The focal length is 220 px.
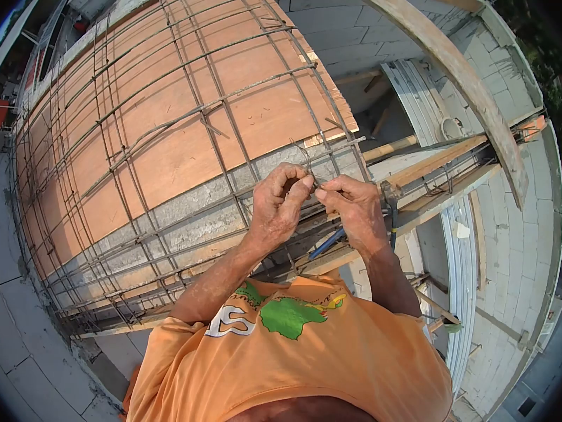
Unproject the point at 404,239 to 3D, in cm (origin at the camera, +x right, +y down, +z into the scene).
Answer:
(219.5, 49.9, 335.6)

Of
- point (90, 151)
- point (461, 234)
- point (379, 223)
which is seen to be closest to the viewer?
point (379, 223)

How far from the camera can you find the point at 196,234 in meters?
0.393

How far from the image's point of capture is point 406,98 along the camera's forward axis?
4.641 ft

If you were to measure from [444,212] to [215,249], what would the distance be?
1.953m

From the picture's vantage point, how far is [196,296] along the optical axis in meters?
0.295

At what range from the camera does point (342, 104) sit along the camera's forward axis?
369mm

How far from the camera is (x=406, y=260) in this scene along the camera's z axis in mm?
3473

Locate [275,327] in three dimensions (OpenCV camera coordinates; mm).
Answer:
(-6, 135, 224)

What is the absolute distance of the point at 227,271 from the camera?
0.297 metres

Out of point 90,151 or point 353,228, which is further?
point 90,151

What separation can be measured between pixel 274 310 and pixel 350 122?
13.70 inches

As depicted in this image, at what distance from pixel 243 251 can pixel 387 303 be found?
255mm

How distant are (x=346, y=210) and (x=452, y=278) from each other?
2271mm

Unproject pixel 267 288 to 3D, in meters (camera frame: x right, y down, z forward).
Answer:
(-0.025, 0.144, 0.385)

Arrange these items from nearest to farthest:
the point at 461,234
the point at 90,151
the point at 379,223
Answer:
the point at 379,223, the point at 90,151, the point at 461,234

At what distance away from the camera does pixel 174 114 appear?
1.199 feet

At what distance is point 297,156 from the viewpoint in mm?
387

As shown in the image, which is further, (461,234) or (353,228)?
(461,234)

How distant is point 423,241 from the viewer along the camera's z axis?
10.974 feet

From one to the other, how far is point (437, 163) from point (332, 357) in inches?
18.20

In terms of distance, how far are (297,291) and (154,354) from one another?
0.262 m

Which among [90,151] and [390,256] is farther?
[90,151]
